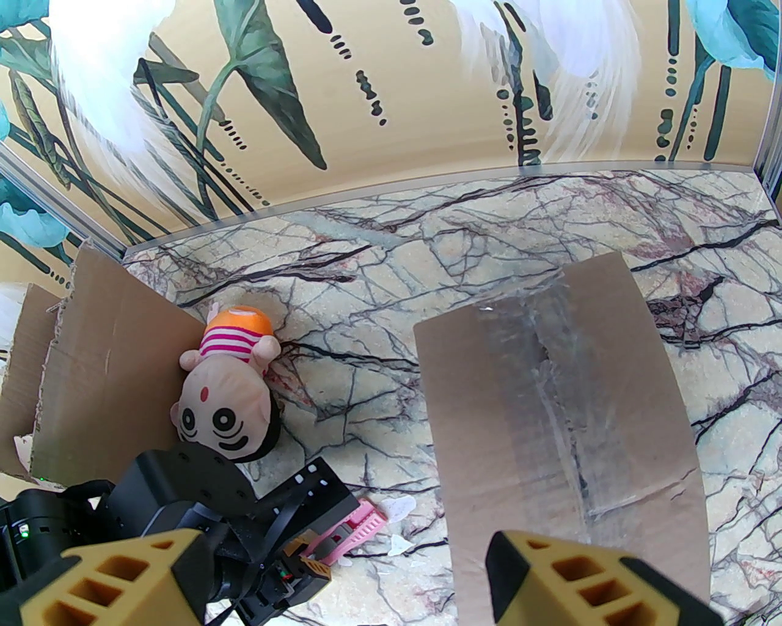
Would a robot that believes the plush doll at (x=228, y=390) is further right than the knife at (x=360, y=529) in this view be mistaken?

yes

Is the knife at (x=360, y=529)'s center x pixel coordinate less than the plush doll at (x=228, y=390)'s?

no

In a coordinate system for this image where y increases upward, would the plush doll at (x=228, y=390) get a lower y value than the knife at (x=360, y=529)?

no

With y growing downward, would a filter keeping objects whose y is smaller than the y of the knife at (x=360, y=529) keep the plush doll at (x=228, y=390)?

yes

